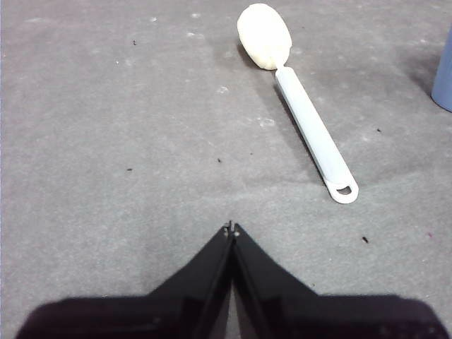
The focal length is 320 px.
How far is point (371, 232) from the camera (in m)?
0.213
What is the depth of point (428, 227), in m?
0.216
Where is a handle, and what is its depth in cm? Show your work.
Pixel: (337, 178)
Opposite edges: (305, 140), (326, 129)
Span in the image = √((326 − 305)² + (140 − 129)²) = 24 px
True span ≈ 1.9 cm
Depth = focal length × true span / span in the image = 320 × 1.9 / 24 = 25.3 cm
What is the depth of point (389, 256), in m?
0.201
